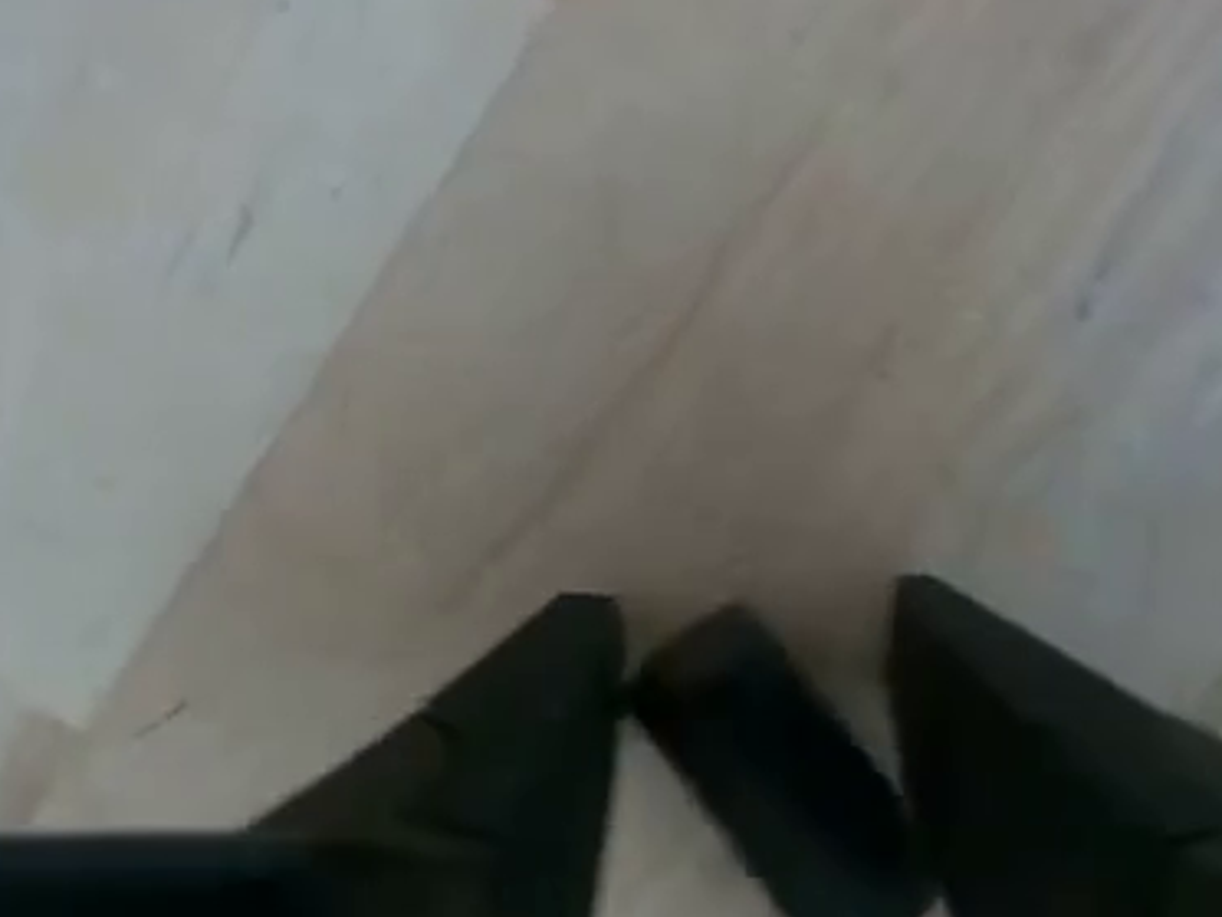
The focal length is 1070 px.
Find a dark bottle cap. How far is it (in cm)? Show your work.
Pixel: (780, 783)
Opposite edges: (724, 833), (853, 737)
Size in pixels = √((853 - 724)² + (833 - 737)²) = 161 px
Real size ≈ 1.4 cm
Depth = focal length × real size / size in pixels = 1070 × 1.4 / 161 = 9.3 cm
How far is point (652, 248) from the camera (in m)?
0.089
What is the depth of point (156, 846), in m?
0.036
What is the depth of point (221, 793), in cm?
10.1
